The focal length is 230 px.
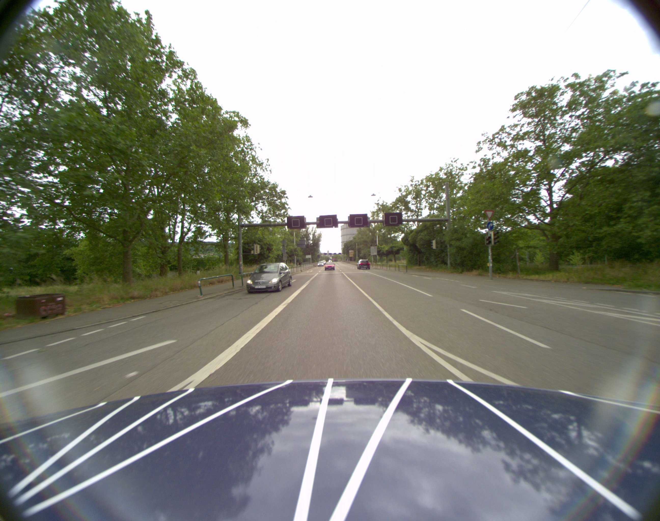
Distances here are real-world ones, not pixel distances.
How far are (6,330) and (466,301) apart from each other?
14.9 m

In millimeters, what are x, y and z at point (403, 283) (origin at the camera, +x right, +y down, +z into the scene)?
(5033, 1392, 16039)

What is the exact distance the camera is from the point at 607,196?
38.8 ft

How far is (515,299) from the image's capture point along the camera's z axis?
30.7 feet

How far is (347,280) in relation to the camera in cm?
1871

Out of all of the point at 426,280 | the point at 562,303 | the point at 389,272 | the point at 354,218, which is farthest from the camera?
the point at 389,272

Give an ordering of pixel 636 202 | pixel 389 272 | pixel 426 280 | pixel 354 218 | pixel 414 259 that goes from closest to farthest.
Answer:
1. pixel 636 202
2. pixel 426 280
3. pixel 354 218
4. pixel 389 272
5. pixel 414 259

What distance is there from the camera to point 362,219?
23087 millimetres

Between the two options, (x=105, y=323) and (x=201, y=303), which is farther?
(x=201, y=303)

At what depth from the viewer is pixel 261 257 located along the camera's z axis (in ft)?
99.8

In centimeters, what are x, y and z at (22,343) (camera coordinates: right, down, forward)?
(-781, 203, 586)

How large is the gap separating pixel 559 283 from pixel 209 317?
17.7 m

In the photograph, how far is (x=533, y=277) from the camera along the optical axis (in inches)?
587

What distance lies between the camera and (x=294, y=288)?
46.9ft

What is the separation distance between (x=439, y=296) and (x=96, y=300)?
1474 centimetres

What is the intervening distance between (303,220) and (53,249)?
18.1 metres

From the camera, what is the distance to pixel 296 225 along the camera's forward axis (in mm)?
23152

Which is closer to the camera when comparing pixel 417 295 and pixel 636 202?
pixel 417 295

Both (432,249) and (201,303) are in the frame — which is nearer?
(201,303)

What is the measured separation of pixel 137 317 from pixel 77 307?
3319 millimetres

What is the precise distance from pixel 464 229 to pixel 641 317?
17.6 meters

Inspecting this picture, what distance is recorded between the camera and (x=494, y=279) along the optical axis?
16.4 meters

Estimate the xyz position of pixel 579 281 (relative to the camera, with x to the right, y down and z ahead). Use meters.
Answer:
(13.32, 1.01, 12.45)
